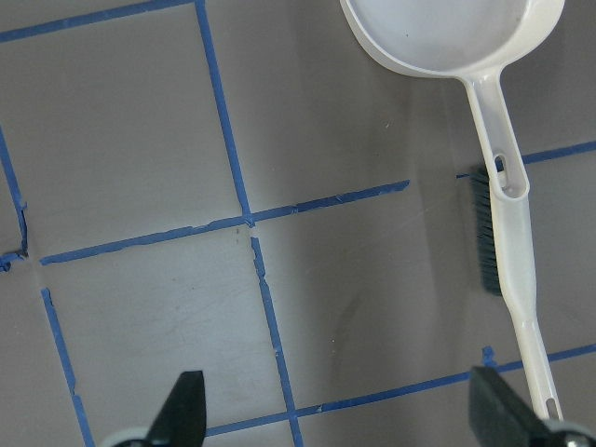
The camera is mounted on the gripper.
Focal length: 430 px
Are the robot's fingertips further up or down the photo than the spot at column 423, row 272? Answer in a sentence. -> The robot's fingertips are further down in the photo.
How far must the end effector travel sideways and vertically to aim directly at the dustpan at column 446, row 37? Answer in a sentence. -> You'd go 0.142 m to the right and 0.223 m up.
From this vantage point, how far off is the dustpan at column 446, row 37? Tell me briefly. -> Estimated at 0.465 m.
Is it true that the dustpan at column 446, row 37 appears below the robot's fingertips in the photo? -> No.
